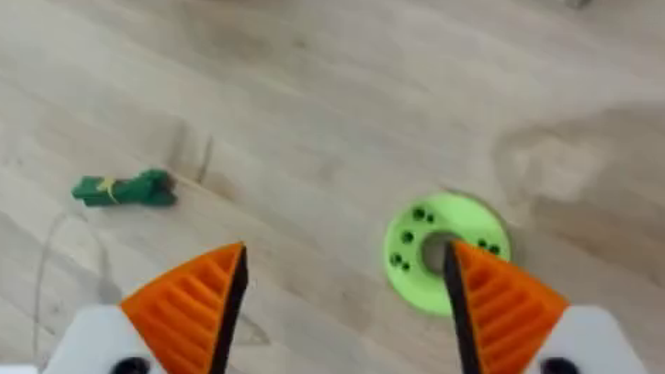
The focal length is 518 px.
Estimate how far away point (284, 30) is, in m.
0.42
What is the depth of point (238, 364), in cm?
46.3
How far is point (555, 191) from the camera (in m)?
0.35
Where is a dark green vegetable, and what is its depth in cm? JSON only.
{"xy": [127, 191], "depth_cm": 45.9}
